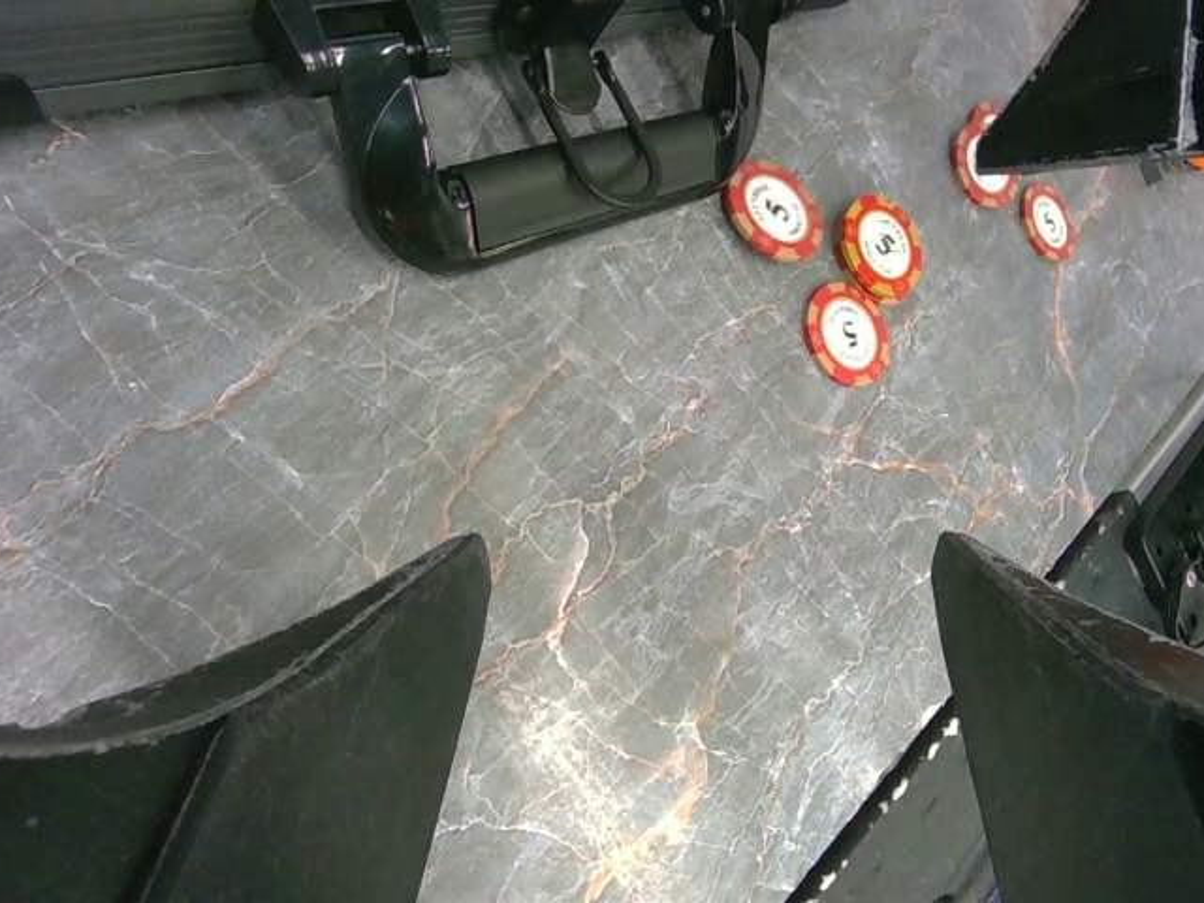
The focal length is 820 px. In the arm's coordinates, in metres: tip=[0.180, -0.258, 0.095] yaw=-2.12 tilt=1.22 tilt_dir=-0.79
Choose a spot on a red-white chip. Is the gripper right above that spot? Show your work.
Red-white chip: at (1048, 221)
Going straight down, the gripper lands at: (536, 596)
Gap right in the image ≈ 0.246 m
Gap up in the image ≈ 0.190 m
Image right, in the arm's axes = (cos(yaw), sin(yaw)) = (cos(-2.12), sin(-2.12)) = (-0.522, -0.853)
Image up, in the arm's axes = (-sin(yaw), cos(yaw)) = (0.853, -0.522)
Move = gap right × image right + gap up × image up = 0.246 × (-0.522, -0.853) + 0.190 × (0.853, -0.522) = (0.034, -0.309) m
New position = tip + move = (0.180, -0.258) + (0.034, -0.309) = (0.214, -0.567) m
Length of the move = √(0.034² + (-0.309)²) = 0.311 m
Lined up (within 0.02 m)? 0.311 ≥ 0.02, so no
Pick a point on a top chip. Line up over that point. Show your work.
Top chip: at (770, 207)
Going straight down, the gripper lands at: (536, 596)
Gap right in the image ≈ 0.076 m
Gap up in the image ≈ 0.139 m
Image right, in the arm's axes = (cos(yaw), sin(yaw)) = (cos(-2.12), sin(-2.12)) = (-0.522, -0.853)
Image up, in the arm's axes = (-sin(yaw), cos(yaw)) = (0.853, -0.522)
Move = gap right × image right + gap up × image up = 0.076 × (-0.522, -0.853) + 0.139 × (0.853, -0.522) = (0.079, -0.137) m
New position = tip + move = (0.180, -0.258) + (0.079, -0.137) = (0.259, -0.395) m
Length of the move = √(0.079² + (-0.137)²) = 0.158 m
Lined up before moving (within 0.02 m)? 0.158 ≥ 0.02, so no
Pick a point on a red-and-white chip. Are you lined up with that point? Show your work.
Red-and-white chip: at (849, 337)
Going straight down, the gripper lands at: (536, 596)
Gap right in the image ≈ 0.114 m
Gap up in the image ≈ 0.100 m
Image right, in the arm's axes = (cos(yaw), sin(yaw)) = (cos(-2.12), sin(-2.12)) = (-0.522, -0.853)
Image up, in the arm's axes = (-sin(yaw), cos(yaw)) = (0.853, -0.522)
Move = gap right × image right + gap up × image up = 0.114 × (-0.522, -0.853) + 0.100 × (0.853, -0.522) = (0.026, -0.149) m
New position = tip + move = (0.180, -0.258) + (0.026, -0.149) = (0.206, -0.407) m
Length of the move = √(0.026² + (-0.149)²) = 0.151 m
Lined up (within 0.02 m)? 0.151 ≥ 0.02, so no
